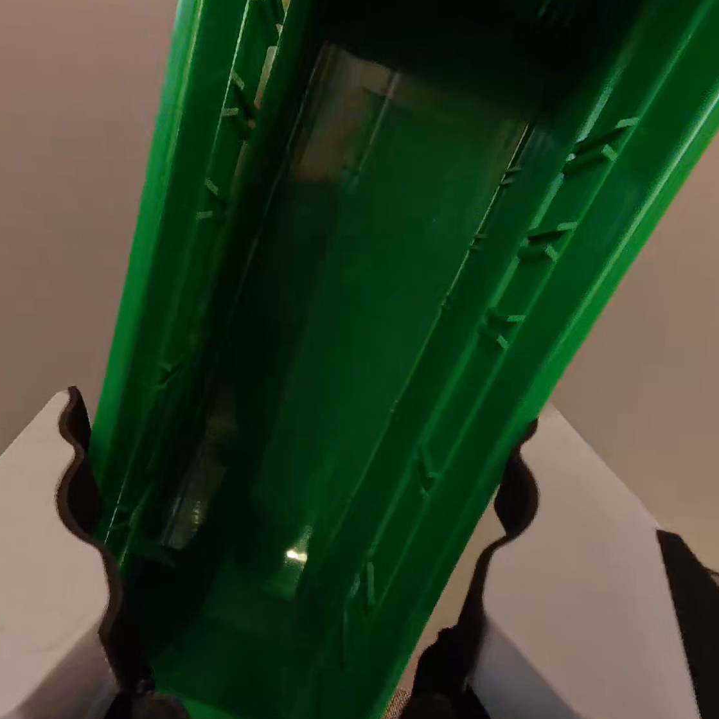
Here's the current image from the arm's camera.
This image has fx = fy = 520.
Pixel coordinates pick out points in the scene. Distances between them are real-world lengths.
Q1. What is the direct line distance between pixel x=239, y=33 and pixel x=523, y=337?
A1. 3.8 inches

Q2. I need to know which is nearer the camera, pixel x=137, y=279 or pixel x=247, y=169.
A2. pixel x=137, y=279

Q3. Tell me if pixel x=239, y=33 is farther away than pixel x=459, y=270. Answer yes or no.
A3. no

Q4. Compute the depth of pixel x=523, y=337 in camera coordinates.
A4. 5.3 inches

Q5. Pixel x=161, y=680 or pixel x=559, y=678: which one is nearer the camera?
A5. pixel x=559, y=678

